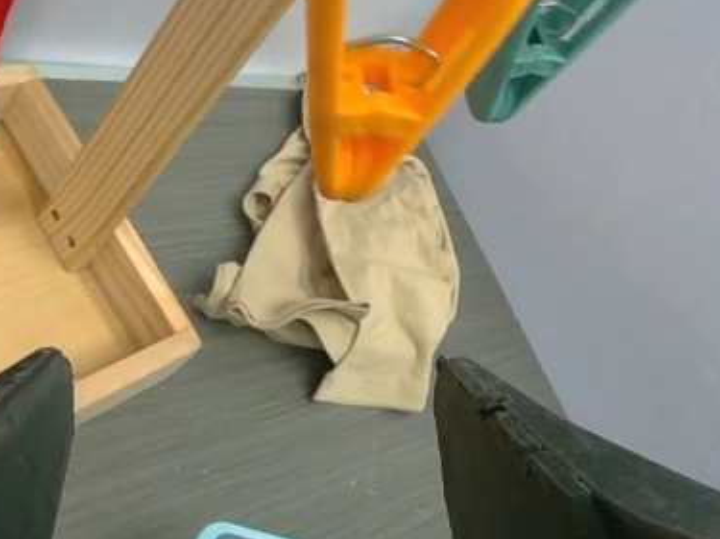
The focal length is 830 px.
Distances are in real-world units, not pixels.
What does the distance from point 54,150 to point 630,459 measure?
52.1 centimetres

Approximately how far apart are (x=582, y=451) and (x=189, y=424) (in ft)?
1.614

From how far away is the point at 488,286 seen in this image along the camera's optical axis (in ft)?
2.850

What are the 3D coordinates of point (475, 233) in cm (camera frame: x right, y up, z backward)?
(12.1, 3.9, -91.6)

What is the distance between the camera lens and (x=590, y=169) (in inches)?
32.80

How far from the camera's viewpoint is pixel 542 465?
0.095 metres

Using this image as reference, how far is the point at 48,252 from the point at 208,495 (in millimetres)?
198

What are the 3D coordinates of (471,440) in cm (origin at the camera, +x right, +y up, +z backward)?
(1.6, -2.5, -12.5)

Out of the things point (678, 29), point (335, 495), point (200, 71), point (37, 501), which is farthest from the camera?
point (678, 29)

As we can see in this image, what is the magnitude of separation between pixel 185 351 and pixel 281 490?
131mm

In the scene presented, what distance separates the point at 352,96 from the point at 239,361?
50.5cm

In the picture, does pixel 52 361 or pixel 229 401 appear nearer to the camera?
pixel 52 361

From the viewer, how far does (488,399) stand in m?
0.119

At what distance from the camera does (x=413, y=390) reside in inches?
27.22

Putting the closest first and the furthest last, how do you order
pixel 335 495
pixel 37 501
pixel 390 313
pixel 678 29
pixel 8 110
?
pixel 37 501, pixel 8 110, pixel 335 495, pixel 390 313, pixel 678 29

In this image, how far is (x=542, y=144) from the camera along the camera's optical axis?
34.07 inches

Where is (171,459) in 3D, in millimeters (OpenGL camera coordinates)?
(-126, -126, -541)

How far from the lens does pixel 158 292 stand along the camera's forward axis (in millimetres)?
535

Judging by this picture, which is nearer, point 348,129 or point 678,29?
point 348,129

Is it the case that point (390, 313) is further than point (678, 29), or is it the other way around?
point (678, 29)

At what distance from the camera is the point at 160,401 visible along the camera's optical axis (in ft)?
1.824

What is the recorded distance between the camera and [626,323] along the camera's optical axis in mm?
821

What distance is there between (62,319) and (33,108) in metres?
0.149
